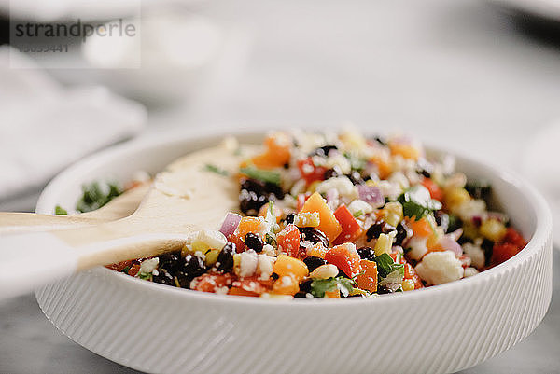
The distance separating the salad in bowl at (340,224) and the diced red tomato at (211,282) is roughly 2.7 in.
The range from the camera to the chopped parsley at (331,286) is 15.4 in.
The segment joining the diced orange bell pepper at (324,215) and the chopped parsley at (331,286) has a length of 1.9 in.
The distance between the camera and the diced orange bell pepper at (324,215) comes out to 17.1 in.
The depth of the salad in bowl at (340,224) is 17.3 in.
